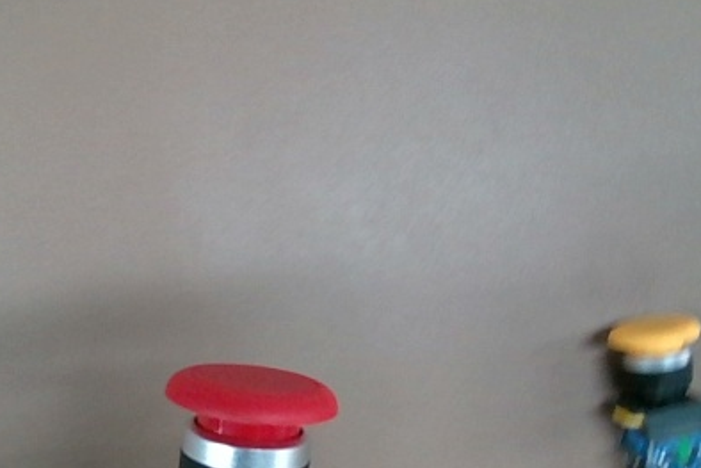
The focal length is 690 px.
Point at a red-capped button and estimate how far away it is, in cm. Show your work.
Position in the image: (249, 404)
Opposite edges: (172, 402), (336, 409)
Size in the image = √((336 - 172)² + (409 - 402)²) = 164 px
Physical size ≈ 3.7 cm
Depth = focal length · physical size / size in the image = 690 · 3.7 / 164 = 15.6 cm
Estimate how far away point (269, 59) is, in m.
0.322
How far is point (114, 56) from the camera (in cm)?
31.9
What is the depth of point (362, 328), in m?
0.334
